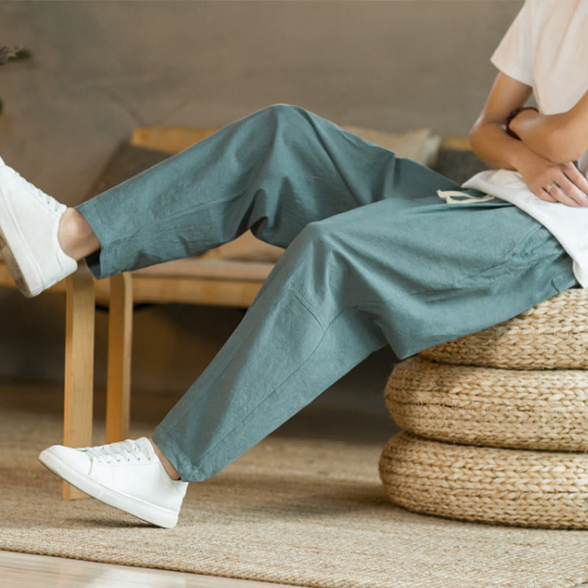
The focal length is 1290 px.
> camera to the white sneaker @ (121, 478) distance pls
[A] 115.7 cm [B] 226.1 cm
[B]
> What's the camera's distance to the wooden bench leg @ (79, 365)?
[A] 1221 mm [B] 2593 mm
[B]
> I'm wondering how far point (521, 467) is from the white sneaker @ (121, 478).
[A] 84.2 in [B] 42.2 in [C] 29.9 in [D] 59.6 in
[C]
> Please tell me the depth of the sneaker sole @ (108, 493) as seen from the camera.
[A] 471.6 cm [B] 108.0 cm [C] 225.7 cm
[C]
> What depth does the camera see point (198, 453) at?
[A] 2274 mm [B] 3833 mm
[A]
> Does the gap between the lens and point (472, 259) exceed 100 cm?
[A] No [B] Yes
[B]
